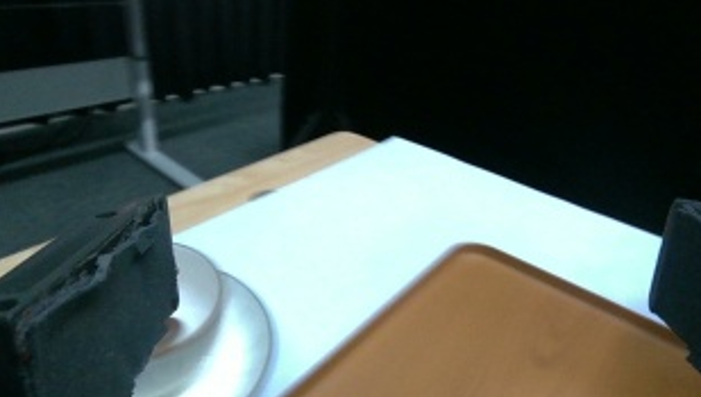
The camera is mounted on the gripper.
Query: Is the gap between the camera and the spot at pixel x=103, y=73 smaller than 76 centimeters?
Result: No.
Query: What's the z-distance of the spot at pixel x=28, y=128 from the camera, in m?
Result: Its depth is about 1.905 meters.
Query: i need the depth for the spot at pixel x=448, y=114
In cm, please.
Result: 139.7 centimeters, roughly.
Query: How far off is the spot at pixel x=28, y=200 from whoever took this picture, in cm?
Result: Approximately 155.8 centimeters.
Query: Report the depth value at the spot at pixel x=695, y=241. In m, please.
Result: The spot at pixel x=695, y=241 sits about 0.080 meters away.
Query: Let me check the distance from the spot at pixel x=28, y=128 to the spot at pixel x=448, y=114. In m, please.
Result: Around 1.596 meters.
